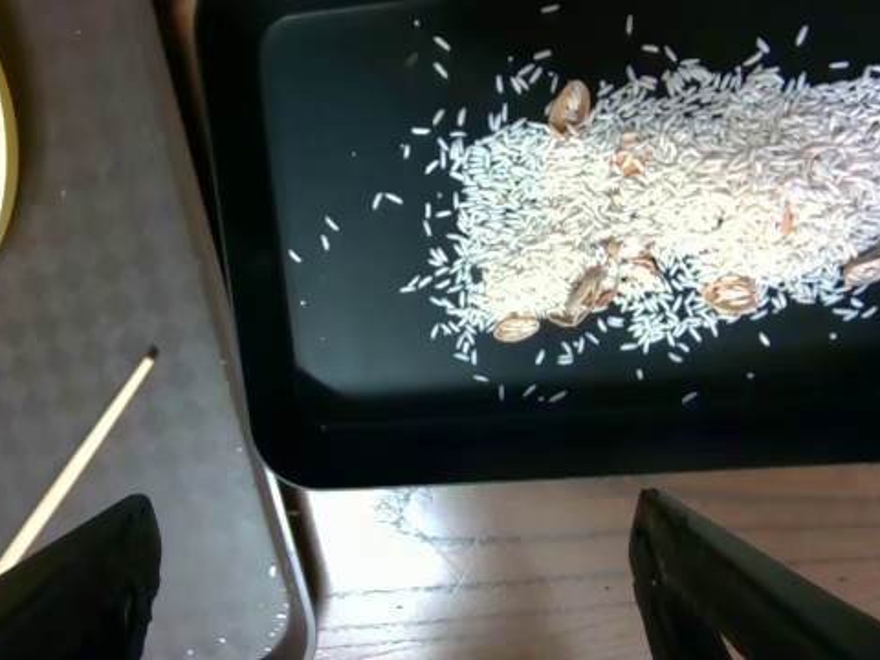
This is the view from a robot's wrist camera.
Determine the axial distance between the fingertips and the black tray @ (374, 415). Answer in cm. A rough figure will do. That'd be 15 cm.
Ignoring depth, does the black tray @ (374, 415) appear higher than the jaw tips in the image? Yes.
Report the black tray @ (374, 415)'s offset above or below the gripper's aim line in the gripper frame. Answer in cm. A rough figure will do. It's 7 cm down in the gripper's frame.
